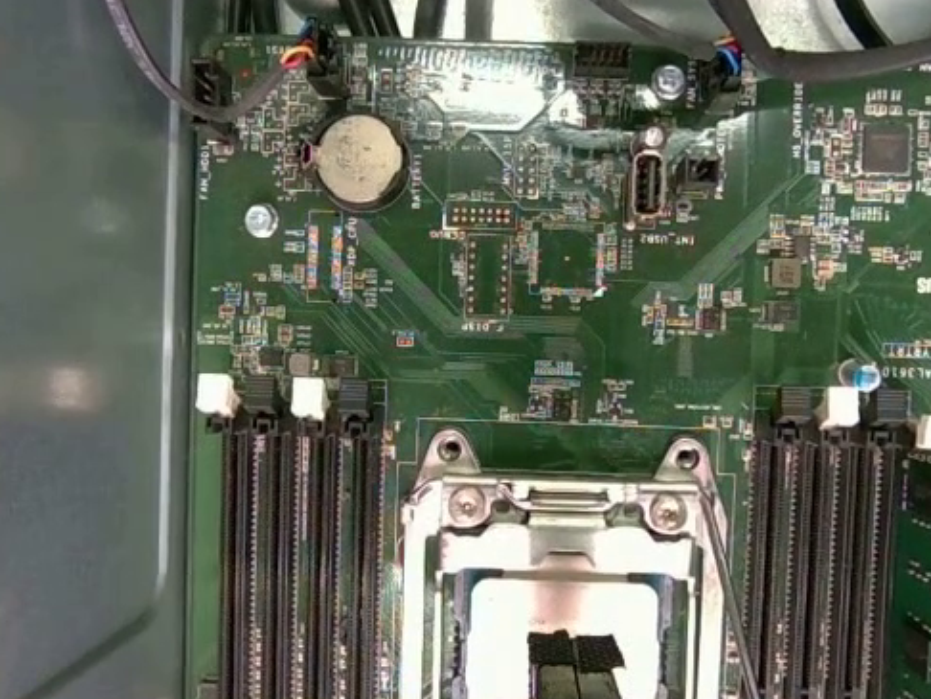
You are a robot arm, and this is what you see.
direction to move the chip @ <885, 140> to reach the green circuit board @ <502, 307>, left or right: left
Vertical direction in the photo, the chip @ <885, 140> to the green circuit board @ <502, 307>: down.
